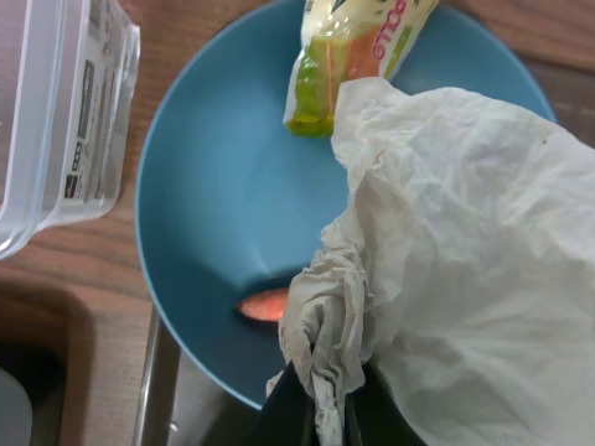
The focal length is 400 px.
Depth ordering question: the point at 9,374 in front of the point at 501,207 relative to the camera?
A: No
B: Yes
A: No
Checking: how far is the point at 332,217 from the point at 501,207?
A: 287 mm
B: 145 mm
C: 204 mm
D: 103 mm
B: 145 mm
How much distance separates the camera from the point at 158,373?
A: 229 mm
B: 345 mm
A: 229 mm
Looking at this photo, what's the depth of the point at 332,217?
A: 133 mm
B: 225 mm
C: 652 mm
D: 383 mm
B: 225 mm
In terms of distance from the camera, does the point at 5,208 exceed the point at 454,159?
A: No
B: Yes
B: Yes
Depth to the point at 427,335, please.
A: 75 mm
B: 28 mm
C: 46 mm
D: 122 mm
A: 75 mm
